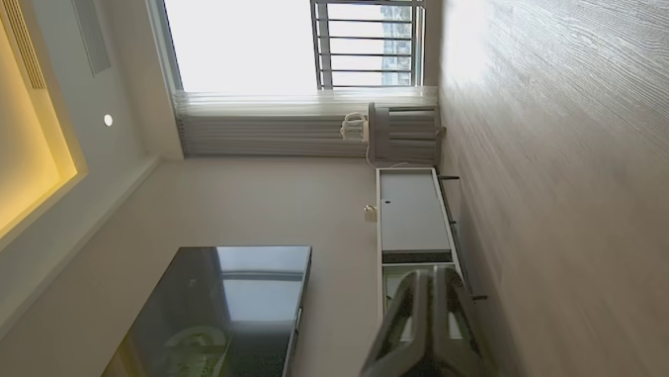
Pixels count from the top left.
- Kindly provide the distance between the surface at (310, 42) and the surface at (376, 113).
- 3.6ft
- Distance of the surface at (155, 306) from the lens?
- 8.7ft
- Find the distance between the surface at (595, 284) and the camera.
- 3.4ft
- Depth to the surface at (396, 235), please.
- 7.1ft
- How far off is the surface at (310, 42) from whoever took this picture?
- 13.5ft
- How far from the camera would you say the surface at (490, 293) is?
- 7.0ft
- What depth does the camera see the surface at (376, 113) at?
- 11.2ft
